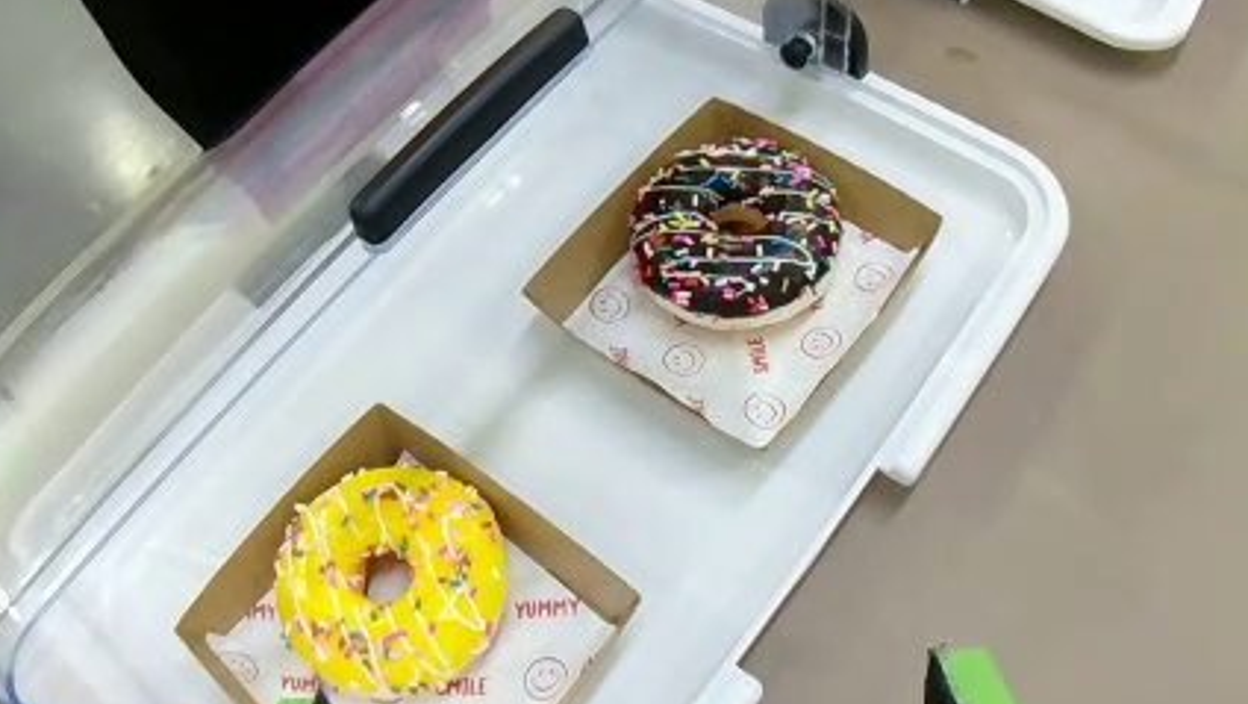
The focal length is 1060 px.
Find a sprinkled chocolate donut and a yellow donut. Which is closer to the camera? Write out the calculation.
Sprinkled chocolate donut: at (737, 228), depth ≈ 45.5 cm
Yellow donut: at (410, 514), depth ≈ 40.9 cm
Depths: 40.9 < 45.5
Closer: yellow donut
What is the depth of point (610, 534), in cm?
42.7
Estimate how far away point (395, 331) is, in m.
0.486
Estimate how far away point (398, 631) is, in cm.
39.0
